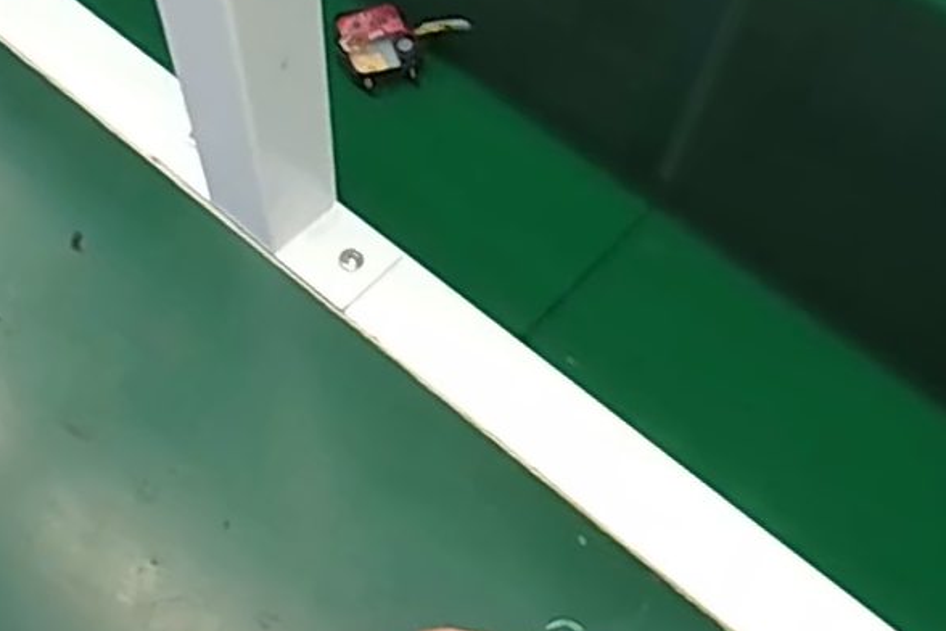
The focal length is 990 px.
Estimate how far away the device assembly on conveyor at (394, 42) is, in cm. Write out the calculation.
Opposite edges: (338, 55), (472, 26)
Actual size ≈ 6.6 cm
Size in the image = sqrt((472 - 338)^2 + (55 - 26)^2) = 137 px
Distance from the camera = focal length * actual size / size in the image = 990 * 6.6 / 137 = 47.7 cm
